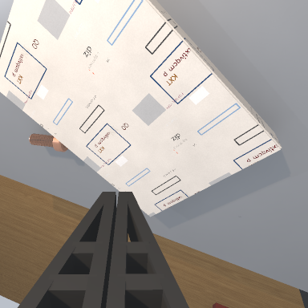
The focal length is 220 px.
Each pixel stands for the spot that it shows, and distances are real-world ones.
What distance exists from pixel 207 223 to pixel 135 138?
0.132 metres

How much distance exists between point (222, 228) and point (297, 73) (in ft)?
0.527

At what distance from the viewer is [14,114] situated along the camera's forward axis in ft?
0.693

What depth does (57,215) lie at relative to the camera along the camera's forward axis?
1685mm

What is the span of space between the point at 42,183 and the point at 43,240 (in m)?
2.088

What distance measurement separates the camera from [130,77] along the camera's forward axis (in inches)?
5.67

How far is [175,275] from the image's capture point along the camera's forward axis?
5.802ft

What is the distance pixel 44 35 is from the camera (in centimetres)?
13.9

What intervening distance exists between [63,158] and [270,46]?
208mm

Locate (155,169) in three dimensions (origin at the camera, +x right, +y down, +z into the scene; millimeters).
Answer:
(1, 13, 184)

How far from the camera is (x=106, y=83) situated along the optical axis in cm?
15.0

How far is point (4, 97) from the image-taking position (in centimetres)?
20.2

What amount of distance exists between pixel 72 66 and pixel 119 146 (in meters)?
0.069

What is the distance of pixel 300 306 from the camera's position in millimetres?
1609

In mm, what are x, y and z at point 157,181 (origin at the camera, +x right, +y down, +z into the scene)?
(3, 24, 190)

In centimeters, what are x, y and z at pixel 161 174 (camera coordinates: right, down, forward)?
(0.6, 1.7, 18.5)

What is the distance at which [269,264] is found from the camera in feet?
0.833
